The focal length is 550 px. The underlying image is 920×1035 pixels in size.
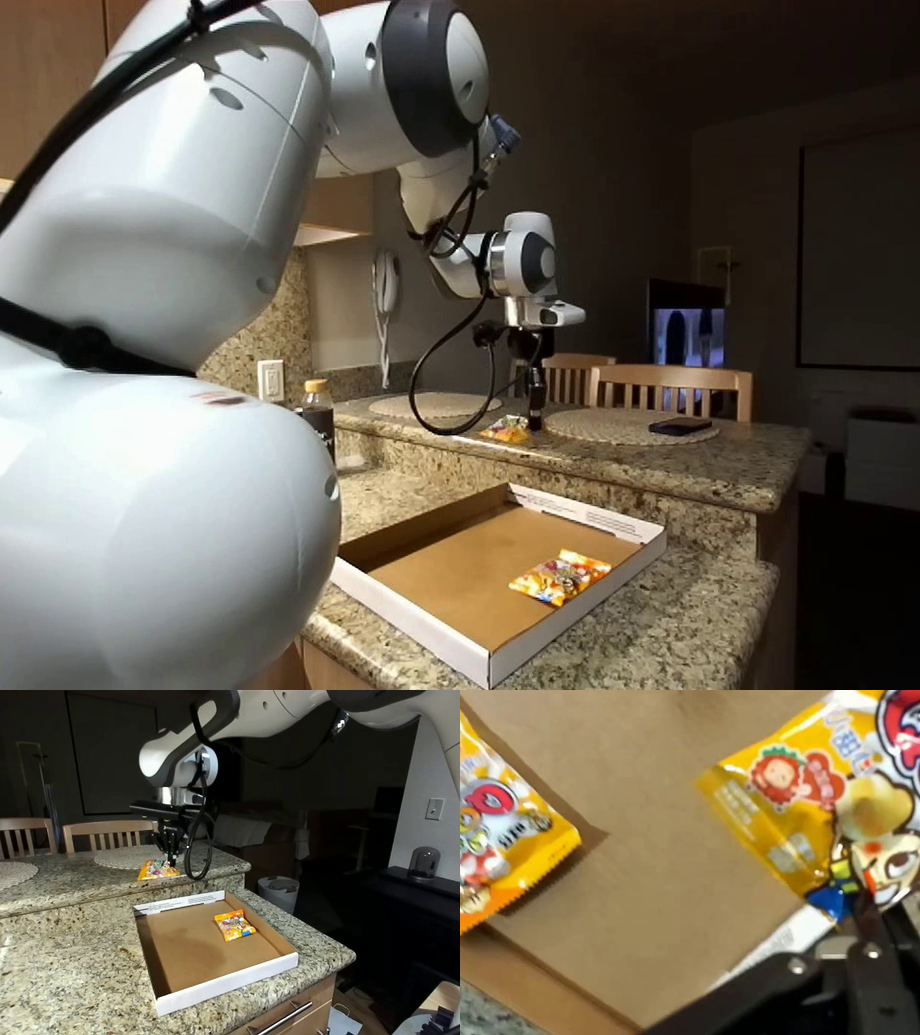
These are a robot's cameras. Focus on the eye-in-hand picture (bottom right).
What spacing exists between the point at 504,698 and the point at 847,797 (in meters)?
0.240

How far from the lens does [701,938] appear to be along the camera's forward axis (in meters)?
0.366

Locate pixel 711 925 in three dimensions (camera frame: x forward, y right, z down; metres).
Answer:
(0.362, 0.015, 0.042)

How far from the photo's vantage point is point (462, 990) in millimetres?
391

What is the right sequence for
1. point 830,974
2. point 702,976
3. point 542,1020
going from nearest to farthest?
point 830,974 < point 542,1020 < point 702,976

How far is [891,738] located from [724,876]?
8.70 inches

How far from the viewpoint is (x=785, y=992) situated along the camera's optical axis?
10.9cm

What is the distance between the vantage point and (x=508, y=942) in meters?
0.374

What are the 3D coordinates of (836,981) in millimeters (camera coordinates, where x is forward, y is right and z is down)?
(118, 33, 27)

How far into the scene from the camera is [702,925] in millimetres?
363

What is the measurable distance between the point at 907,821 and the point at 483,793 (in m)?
0.249

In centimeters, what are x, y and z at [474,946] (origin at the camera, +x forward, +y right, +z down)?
(35.9, -12.9, 5.2)

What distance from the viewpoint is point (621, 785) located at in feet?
1.094

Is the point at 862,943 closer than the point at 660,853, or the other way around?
the point at 862,943

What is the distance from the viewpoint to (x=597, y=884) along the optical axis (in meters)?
0.356

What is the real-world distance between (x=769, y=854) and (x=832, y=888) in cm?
2.0

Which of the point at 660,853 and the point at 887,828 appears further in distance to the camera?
the point at 660,853

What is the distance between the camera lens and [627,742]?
325 millimetres

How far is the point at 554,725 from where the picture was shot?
0.324 metres

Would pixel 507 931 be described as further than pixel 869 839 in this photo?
Yes

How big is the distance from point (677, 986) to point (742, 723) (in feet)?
0.596

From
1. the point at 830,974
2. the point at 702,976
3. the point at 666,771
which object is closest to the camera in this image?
the point at 830,974

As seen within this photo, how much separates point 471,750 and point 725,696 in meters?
0.139
